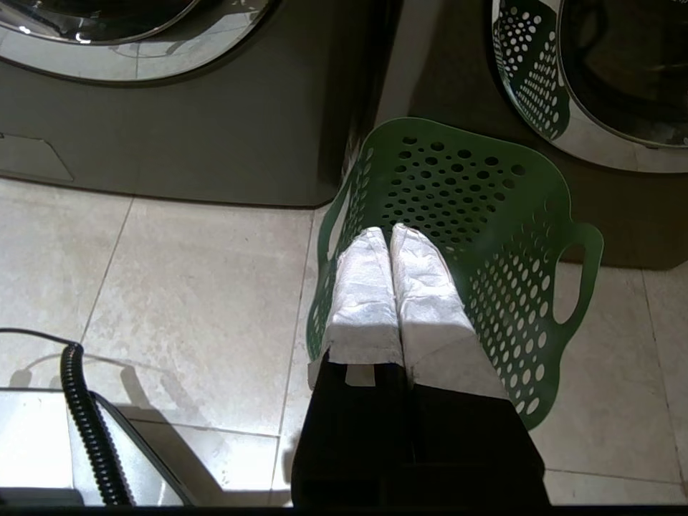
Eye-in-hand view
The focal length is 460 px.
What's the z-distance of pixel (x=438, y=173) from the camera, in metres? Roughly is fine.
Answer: 0.69 metres.
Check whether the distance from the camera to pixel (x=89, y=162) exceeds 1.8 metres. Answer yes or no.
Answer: No.
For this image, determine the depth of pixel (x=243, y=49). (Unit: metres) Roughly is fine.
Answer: 0.56 metres.
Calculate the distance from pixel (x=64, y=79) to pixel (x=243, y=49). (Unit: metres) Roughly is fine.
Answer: 0.25 metres.
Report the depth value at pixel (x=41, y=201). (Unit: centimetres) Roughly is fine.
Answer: 85 centimetres.
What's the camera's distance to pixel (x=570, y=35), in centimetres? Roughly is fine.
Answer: 48 centimetres.
